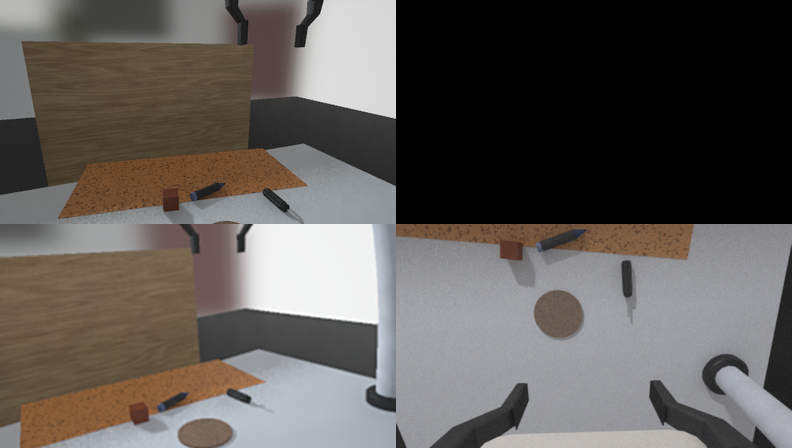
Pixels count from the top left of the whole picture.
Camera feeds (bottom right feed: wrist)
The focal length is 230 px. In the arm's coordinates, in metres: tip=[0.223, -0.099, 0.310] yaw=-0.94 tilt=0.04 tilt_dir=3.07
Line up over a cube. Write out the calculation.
Cube: at (511, 250)
Where the gripper would land: (591, 304)
Error right in the picture ≈ -0.135 m
Error up in the picture ≈ 0.101 m
Picture right, in the arm's axes = (cos(yaw), sin(yaw)) = (cos(-0.94), sin(-0.94)) = (0.590, -0.808)
Picture up, in the arm's axes = (-sin(yaw), cos(yaw)) = (0.808, 0.590)
Move = error right × picture right + error up × picture up = -0.135 × (0.590, -0.808) + 0.101 × (0.808, 0.590) = (0.002, 0.169) m
Goal = tip + move = (0.223, -0.099) + (0.002, 0.169) = (0.225, 0.070) m
Length of the move = √(0.002² + 0.169²) = 0.169 m
Lined up already (within 0.02 m)? 0.169 ≥ 0.02, so no
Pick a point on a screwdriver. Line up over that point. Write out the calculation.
Screwdriver: at (627, 281)
Where the gripper would land: (591, 304)
Error right in the picture ≈ 0.066 m
Error up in the picture ≈ 0.046 m
Picture right, in the arm's axes = (cos(yaw), sin(yaw)) = (cos(-0.94), sin(-0.94)) = (0.590, -0.808)
Picture up, in the arm's axes = (-sin(yaw), cos(yaw)) = (0.808, 0.590)
Move = error right × picture right + error up × picture up = 0.066 × (0.590, -0.808) + 0.046 × (0.808, 0.590) = (0.076, -0.026) m
Goal = tip + move = (0.223, -0.099) + (0.076, -0.026) = (0.299, -0.125) m
Length of the move = √(0.076² + (-0.026)²) = 0.080 m
Lined up already (within 0.02 m)? 0.080 ≥ 0.02, so no
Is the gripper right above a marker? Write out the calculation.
Marker: at (559, 240)
Where the gripper would land: (591, 304)
Error right in the picture ≈ -0.055 m
Error up in the picture ≈ 0.117 m
Picture right, in the arm's axes = (cos(yaw), sin(yaw)) = (cos(-0.94), sin(-0.94)) = (0.590, -0.808)
Picture up, in the arm's axes = (-sin(yaw), cos(yaw)) = (0.808, 0.590)
Move = error right × picture right + error up × picture up = -0.055 × (0.590, -0.808) + 0.117 × (0.808, 0.590) = (0.062, 0.113) m
Goal = tip + move = (0.223, -0.099) + (0.062, 0.113) = (0.285, 0.014) m
Length of the move = √(0.062² + 0.113²) = 0.129 m
Lined up (within 0.02 m)? 0.129 ≥ 0.02, so no
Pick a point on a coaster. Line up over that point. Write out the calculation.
Coaster: at (558, 313)
Where the gripper would land: (591, 304)
Error right in the picture ≈ -0.065 m
Error up in the picture ≈ -0.017 m
Picture right, in the arm's axes = (cos(yaw), sin(yaw)) = (cos(-0.94), sin(-0.94)) = (0.590, -0.808)
Picture up, in the arm's axes = (-sin(yaw), cos(yaw)) = (0.808, 0.590)
Move = error right × picture right + error up × picture up = -0.065 × (0.590, -0.808) + (-0.017) × (0.808, 0.590) = (-0.052, 0.042) m
Goal = tip + move = (0.223, -0.099) + (-0.052, 0.042) = (0.171, -0.057) m
Length of the move = √((-0.052)² + 0.042²) = 0.067 m
Lined up already (within 0.02 m)? 0.067 ≥ 0.02, so no
